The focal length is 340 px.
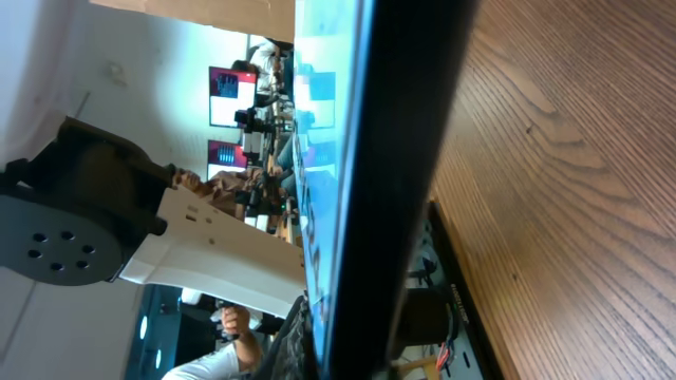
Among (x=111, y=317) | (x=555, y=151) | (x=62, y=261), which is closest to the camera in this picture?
(x=62, y=261)

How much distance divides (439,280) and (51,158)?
0.382 m

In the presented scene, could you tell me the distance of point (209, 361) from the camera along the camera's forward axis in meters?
1.259

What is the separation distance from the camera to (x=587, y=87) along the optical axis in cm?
28.0

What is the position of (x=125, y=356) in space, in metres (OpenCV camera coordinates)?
(-2.156, 1.723, 3.484)

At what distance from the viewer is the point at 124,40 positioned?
144.40 inches

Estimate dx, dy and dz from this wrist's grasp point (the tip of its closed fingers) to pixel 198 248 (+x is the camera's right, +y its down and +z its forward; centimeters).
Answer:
(-9.6, 0.7, 14.6)

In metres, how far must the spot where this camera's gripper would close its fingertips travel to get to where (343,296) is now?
0.043

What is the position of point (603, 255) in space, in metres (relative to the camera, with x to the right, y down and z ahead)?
(0.205, 0.052, 0.259)

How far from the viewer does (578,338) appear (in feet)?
0.893

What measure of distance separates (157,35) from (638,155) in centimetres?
433.7

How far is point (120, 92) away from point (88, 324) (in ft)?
8.118

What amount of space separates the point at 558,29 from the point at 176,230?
36.5 cm

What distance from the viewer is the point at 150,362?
355.7 centimetres

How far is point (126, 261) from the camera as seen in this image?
0.724ft

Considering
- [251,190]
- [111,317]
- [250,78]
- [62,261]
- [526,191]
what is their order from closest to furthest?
1. [62,261]
2. [526,191]
3. [251,190]
4. [250,78]
5. [111,317]

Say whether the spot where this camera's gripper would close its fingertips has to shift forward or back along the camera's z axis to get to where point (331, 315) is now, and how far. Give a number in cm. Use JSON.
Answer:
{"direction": "back", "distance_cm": 3.7}

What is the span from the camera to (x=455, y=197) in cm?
43.9

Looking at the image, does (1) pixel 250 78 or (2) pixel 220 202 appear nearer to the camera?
(2) pixel 220 202

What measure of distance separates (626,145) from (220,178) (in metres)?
2.107

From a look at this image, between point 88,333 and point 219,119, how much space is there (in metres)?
2.611

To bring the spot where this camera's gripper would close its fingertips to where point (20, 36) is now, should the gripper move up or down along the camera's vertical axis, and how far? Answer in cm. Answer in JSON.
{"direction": "up", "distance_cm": 10.5}

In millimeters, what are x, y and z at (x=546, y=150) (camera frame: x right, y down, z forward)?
(194, -35, 314)

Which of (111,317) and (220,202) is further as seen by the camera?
(111,317)

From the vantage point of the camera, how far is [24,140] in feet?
0.581

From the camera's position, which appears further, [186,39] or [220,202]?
[186,39]

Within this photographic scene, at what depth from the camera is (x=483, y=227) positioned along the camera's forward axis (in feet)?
1.272
